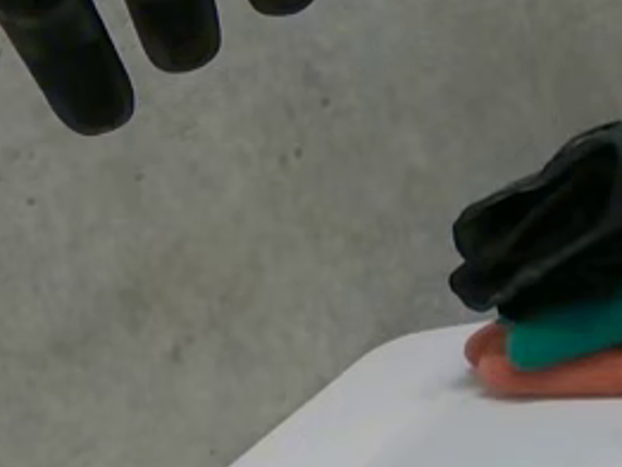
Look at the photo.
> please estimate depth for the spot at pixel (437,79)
113.4 cm from the camera.
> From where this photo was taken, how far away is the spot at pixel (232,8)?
Roughly 91.8 cm from the viewpoint.
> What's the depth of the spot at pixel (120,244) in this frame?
78.1 cm, roughly.
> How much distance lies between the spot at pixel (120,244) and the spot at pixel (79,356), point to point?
My estimate is 9.9 cm.
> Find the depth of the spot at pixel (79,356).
I'd say 73.4 cm.
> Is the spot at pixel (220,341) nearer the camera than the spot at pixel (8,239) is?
no
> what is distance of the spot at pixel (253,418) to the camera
Close to 83.8 cm.
